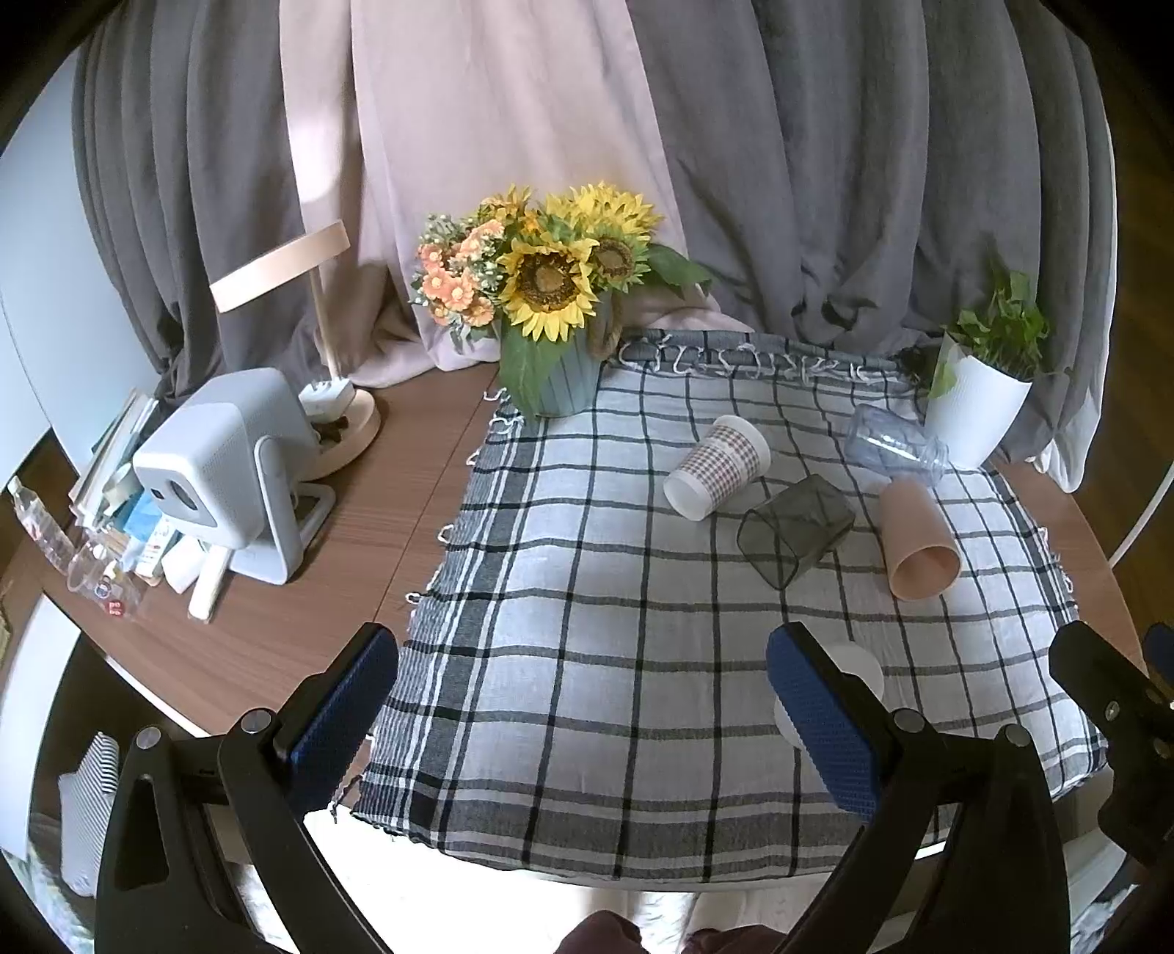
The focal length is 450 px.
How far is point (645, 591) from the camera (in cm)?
37.1
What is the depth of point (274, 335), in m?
0.65
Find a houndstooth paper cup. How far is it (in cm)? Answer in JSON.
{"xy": [731, 455], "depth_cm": 40.1}
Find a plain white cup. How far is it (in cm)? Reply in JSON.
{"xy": [853, 660], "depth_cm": 24.3}
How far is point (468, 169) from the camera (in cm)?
43.1
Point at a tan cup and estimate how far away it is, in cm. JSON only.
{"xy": [923, 561], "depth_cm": 34.0}
